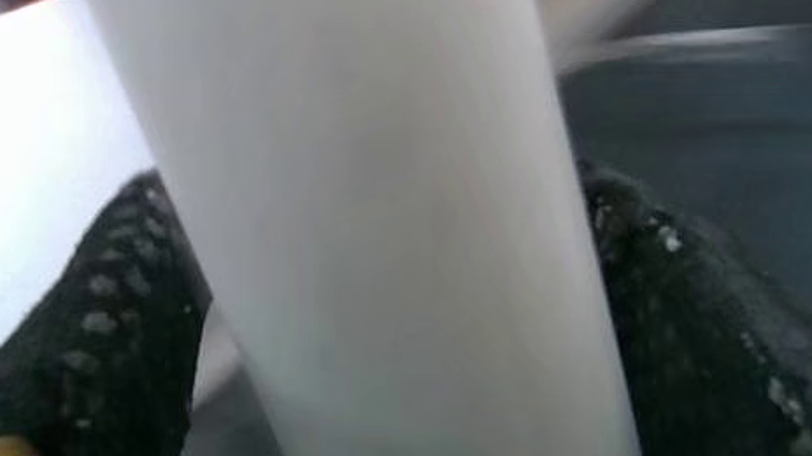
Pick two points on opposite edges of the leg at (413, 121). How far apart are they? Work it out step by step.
Real span: about 3.6 cm
Opposite edges: (166, 183), (555, 87)
Apparent span = sqrt((555 - 166)^2 + (183 - 87)^2) = 401 px
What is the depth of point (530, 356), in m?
0.060
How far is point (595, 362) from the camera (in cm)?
6.4
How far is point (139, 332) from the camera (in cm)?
6.6
